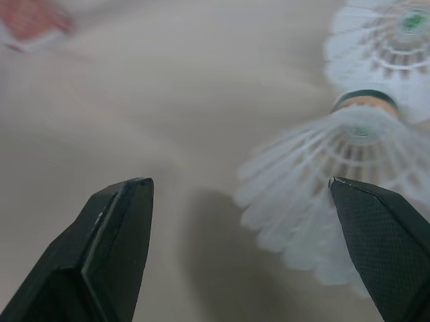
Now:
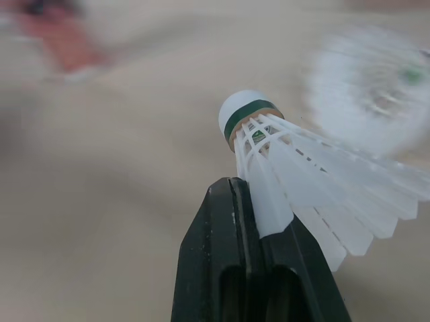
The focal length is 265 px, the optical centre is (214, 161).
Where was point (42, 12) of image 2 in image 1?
out of view
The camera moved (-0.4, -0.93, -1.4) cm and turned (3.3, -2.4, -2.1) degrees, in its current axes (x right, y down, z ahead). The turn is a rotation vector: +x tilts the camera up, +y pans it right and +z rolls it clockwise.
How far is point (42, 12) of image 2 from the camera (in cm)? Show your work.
Match in image 1: out of view, so can't triangulate
Estimated depth ≈ 23.3 cm
